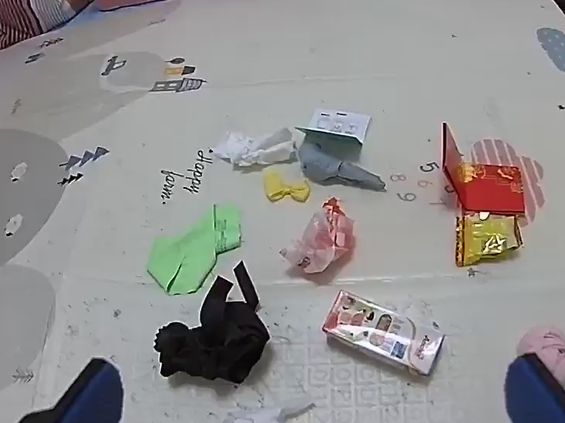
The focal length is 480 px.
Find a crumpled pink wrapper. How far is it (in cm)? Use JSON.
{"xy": [322, 239], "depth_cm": 53.5}
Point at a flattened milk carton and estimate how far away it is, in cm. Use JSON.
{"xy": [381, 333], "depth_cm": 47.2}
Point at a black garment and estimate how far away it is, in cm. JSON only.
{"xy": [217, 336], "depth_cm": 46.3}
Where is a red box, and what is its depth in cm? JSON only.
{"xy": [488, 185], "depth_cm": 61.2}
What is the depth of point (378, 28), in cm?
85.6
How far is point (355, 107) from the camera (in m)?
0.73
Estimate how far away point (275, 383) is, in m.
0.50
